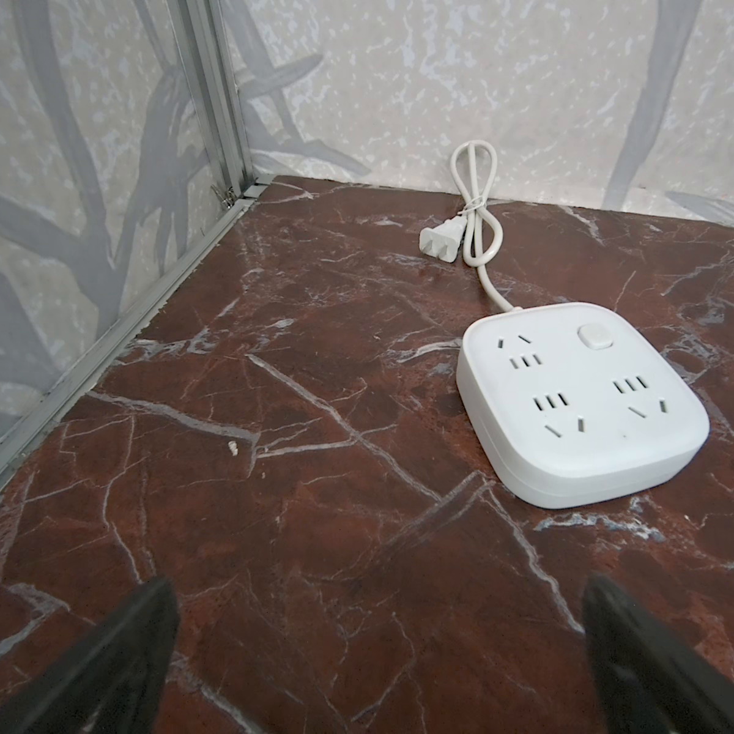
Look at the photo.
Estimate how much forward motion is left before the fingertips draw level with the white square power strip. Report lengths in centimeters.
Roughly 9.3 centimetres.
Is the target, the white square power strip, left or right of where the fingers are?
My answer: right.
